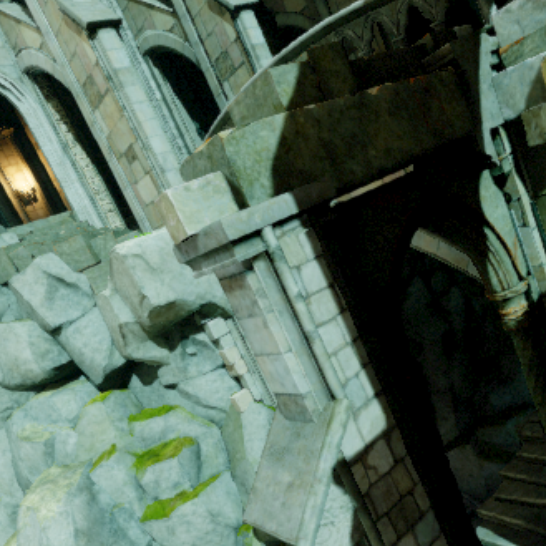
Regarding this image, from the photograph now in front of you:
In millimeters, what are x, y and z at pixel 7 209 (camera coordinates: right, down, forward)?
(-10510, -2324, 23508)

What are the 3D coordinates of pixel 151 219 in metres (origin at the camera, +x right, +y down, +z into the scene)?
(-3.28, -1.37, 15.76)

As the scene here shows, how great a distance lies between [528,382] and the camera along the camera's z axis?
6.45m

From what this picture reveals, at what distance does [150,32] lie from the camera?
65.9ft

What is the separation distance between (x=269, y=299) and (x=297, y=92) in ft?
5.89

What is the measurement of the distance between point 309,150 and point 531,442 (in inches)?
344

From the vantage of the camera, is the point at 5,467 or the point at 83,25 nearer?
the point at 83,25

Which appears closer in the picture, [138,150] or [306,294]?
[306,294]

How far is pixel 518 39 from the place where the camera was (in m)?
6.21

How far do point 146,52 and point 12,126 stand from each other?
6.55 metres

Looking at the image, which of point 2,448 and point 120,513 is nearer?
point 120,513

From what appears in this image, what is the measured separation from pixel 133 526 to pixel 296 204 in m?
13.4

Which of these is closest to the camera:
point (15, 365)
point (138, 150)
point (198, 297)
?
point (198, 297)

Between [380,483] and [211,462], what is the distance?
1183cm

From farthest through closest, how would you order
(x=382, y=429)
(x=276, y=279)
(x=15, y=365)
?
(x=15, y=365) → (x=382, y=429) → (x=276, y=279)

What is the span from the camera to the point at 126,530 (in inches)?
565

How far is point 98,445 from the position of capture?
15294mm

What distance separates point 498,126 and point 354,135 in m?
2.22

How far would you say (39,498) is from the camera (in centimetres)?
1380

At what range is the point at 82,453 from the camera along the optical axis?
607 inches

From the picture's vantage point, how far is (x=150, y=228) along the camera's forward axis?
16.0 metres

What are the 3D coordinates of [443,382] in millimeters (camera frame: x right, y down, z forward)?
(5692, 3646, 16703)

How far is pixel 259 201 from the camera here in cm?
426
